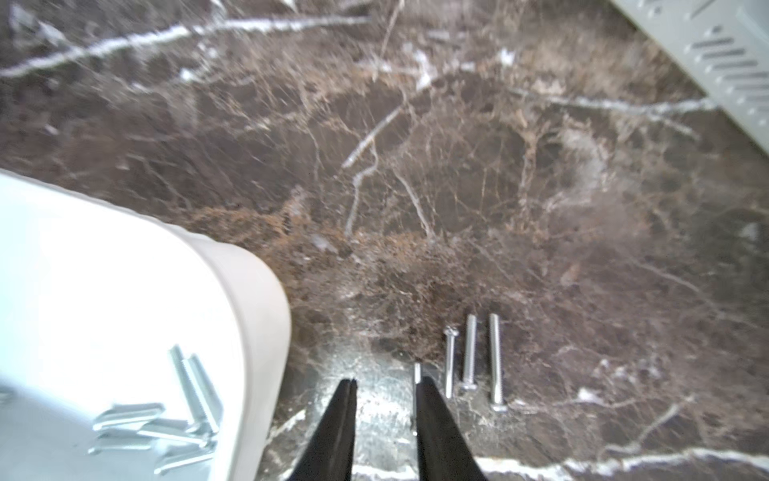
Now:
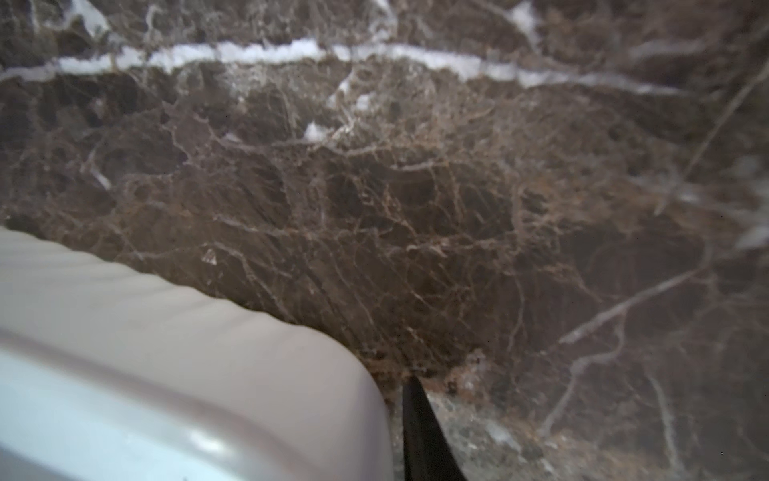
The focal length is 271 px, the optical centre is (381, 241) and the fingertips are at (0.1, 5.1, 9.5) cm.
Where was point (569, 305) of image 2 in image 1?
[342, 142]
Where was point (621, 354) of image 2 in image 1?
[379, 166]
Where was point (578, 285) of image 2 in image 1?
[344, 129]
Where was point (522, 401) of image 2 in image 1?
[330, 214]
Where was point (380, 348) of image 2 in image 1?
[237, 200]
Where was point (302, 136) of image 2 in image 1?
[179, 77]
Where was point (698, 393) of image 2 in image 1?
[426, 179]
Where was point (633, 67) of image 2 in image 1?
[343, 12]
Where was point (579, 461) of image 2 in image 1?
[374, 249]
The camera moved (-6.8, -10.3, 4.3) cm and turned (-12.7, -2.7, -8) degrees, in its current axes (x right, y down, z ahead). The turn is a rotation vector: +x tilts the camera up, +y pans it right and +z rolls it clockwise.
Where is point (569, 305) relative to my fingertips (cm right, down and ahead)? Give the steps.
Same point in image 1: (342, 142)
Lens distortion: small
Corrected for the turn = (342, 142) rotated by (12.7, 2.7, 8) degrees = (371, 63)
Disparity in y = 63 - 305 = -242 px
Pixels from centre = 63 - 241 = -178 px
Depth = (focal length * move down - pixels from centre * move ahead) / disparity = (271 * (-10.3) - (-178) * 4.3) / (-242) = (-2791.3 - (-765.4)) / (-242) = -2025.9 / (-242) = 8.4 cm
Right of the camera ≈ 5.8 cm
Down from the camera ≈ 1.8 cm
Offset = (right, down, depth) - fingertips = (5.8, 1.8, 8.4) - (0.1, 5.1, 9.5) = (5.7, -3.3, -1.1) cm
Between the fingers? no
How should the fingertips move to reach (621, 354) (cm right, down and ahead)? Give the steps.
Same point in image 1: (379, 166)
Lens distortion: small
Corrected for the turn = (379, 166) rotated by (12.7, 2.7, 8) degrees = (408, 97)
Disparity in y = 97 - 354 = -257 px
Pixels from centre = 97 - 241 = -144 px
Depth = (focal length * move down - pixels from centre * move ahead) / disparity = (271 * (-10.3) - (-144) * 4.3) / (-257) = (-2791.3 - (-619.2)) / (-257) = -2172.1 / (-257) = 8.5 cm
Right of the camera ≈ 7.6 cm
Down from the camera ≈ 3.3 cm
Offset = (right, down, depth) - fingertips = (7.6, 3.3, 8.5) - (0.1, 5.1, 9.5) = (7.5, -1.8, -1.0) cm
Between the fingers? no
